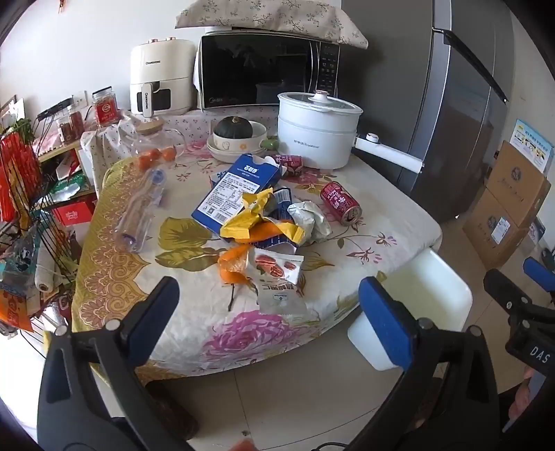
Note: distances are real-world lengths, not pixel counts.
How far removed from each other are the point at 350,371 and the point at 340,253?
374mm

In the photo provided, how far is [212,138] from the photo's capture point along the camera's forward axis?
0.565m

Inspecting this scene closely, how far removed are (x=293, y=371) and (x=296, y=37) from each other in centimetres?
94.2

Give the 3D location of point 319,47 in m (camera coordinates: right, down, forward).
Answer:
(0.164, -0.547, 0.506)

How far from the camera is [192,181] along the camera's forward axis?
489 millimetres

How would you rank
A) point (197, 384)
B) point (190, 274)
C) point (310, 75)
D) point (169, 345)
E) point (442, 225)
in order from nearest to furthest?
point (169, 345), point (190, 274), point (197, 384), point (310, 75), point (442, 225)

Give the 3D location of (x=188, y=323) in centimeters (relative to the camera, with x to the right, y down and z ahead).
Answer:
(-10.5, 13.7, 24.1)

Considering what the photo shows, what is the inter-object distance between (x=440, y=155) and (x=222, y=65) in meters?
0.739

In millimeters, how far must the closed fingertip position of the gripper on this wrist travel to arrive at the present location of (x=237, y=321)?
160

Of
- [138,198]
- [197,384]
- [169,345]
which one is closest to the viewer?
[169,345]

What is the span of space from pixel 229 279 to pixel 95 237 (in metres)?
0.310

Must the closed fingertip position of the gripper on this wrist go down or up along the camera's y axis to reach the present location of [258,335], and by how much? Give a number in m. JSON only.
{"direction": "down", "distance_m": 0.123}

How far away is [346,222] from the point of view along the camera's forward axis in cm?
39.1

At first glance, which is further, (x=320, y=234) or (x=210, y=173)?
(x=210, y=173)

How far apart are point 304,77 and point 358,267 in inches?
23.75

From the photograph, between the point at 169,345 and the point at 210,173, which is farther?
the point at 210,173

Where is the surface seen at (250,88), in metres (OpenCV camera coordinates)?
(-0.055, -0.403, 0.573)

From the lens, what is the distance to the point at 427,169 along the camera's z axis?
1.759 ft

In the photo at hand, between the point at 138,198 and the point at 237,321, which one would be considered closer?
the point at 237,321

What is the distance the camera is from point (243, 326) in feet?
0.822

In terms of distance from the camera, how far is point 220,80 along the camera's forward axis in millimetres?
525

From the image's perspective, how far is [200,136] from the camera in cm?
65.6

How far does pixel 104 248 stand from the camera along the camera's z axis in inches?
12.34

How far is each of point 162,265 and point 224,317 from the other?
135 millimetres

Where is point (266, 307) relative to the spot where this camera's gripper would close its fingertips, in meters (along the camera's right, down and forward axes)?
(-0.002, 0.071, 0.108)

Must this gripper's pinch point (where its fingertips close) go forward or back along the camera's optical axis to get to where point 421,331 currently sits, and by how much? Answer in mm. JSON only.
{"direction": "back", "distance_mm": 72}

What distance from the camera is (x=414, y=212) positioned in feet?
1.439
